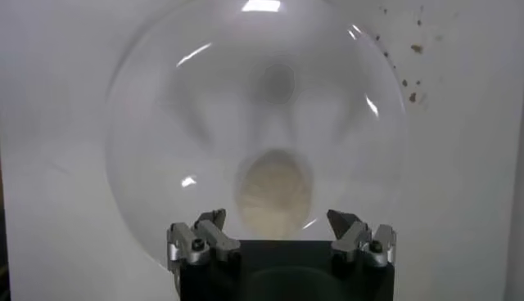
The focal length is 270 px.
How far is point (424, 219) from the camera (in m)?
0.335
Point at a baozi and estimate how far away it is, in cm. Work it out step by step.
Location: (275, 193)
Endpoints: (252, 164), (296, 231)
Size in pixels = sqrt((296 - 252)^2 + (231 - 164)^2) = 80 px
Real size: about 9.4 cm
Depth = focal length * real size / size in pixels = 270 * 9.4 / 80 = 31.7 cm
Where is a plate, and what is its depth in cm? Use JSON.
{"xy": [164, 123], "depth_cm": 27.2}
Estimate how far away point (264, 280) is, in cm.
13.2
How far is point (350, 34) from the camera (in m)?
0.277
